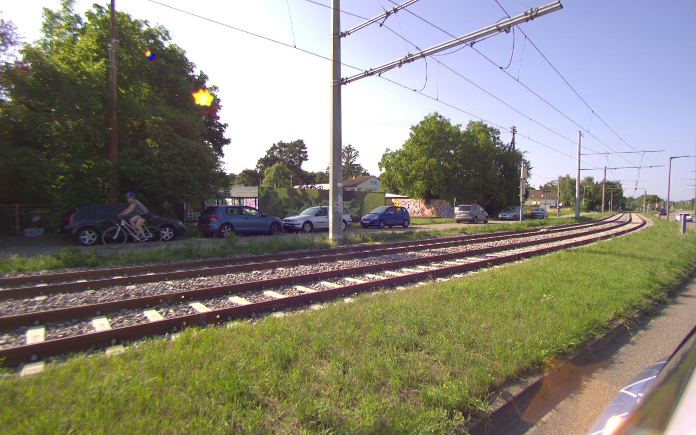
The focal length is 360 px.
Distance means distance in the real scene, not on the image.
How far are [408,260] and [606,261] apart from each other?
444cm

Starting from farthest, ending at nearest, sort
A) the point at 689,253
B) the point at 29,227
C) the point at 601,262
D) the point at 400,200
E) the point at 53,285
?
the point at 400,200 → the point at 29,227 → the point at 689,253 → the point at 601,262 → the point at 53,285

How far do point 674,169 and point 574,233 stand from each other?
40869mm

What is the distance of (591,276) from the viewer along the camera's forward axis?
259 inches

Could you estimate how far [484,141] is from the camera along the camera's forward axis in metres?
44.0

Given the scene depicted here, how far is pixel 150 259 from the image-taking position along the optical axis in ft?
30.7

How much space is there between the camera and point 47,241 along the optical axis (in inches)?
525

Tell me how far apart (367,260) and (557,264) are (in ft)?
15.1

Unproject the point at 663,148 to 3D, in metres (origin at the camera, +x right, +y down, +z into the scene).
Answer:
(33.12, -6.42, 37.22)

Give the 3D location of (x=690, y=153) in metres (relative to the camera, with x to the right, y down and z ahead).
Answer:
(45.56, -7.53, 47.25)

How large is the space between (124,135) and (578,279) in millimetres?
20896

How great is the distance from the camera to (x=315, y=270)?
8313mm

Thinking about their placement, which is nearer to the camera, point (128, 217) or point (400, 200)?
point (128, 217)

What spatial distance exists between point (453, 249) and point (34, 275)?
38.2 feet

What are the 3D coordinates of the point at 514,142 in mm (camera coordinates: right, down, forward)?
(22753, -9065, 47891)

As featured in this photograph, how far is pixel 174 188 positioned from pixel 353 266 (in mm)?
10995

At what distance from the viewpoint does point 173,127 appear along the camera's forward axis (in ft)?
64.3

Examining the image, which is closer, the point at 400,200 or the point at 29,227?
the point at 29,227

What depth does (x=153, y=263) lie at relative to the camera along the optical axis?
30.4 feet

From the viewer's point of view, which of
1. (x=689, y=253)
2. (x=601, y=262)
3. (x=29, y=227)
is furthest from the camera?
(x=29, y=227)

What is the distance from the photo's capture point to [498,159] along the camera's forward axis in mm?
46296

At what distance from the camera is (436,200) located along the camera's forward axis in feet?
166
